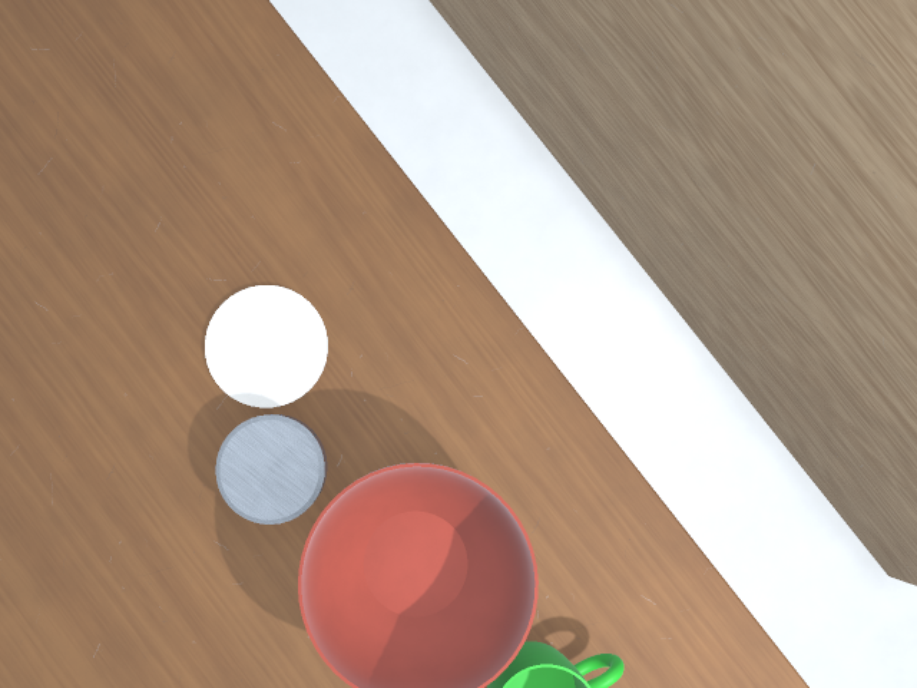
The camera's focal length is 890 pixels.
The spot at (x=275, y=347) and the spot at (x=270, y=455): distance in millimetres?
91 millimeters
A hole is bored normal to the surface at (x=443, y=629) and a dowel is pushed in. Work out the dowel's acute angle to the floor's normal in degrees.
45 deg
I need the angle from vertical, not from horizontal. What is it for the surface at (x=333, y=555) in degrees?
36 deg
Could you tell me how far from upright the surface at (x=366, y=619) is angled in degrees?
43 deg
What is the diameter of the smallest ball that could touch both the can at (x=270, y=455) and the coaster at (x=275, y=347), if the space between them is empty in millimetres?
6 millimeters
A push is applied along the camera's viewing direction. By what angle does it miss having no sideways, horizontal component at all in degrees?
6 deg
